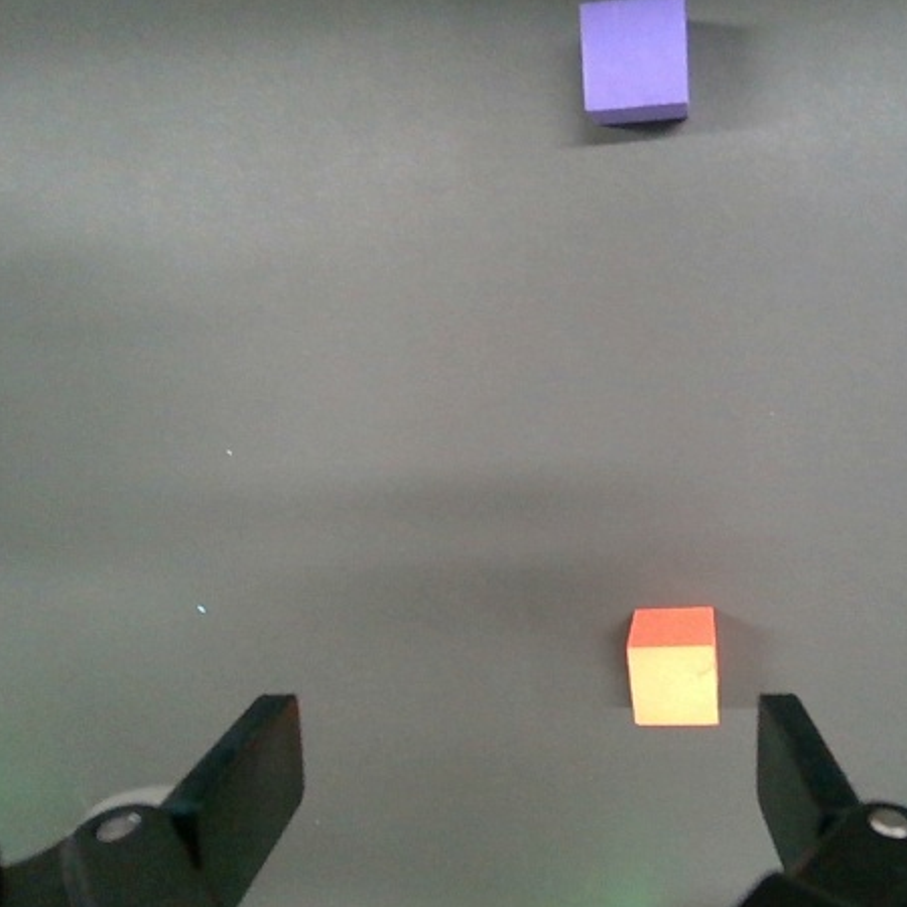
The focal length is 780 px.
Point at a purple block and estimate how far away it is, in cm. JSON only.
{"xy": [633, 39], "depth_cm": 45.3}
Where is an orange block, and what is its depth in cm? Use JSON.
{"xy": [670, 639], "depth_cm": 55.8}
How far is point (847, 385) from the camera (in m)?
0.54
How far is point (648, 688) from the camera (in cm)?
55.7
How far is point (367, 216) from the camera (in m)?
0.57
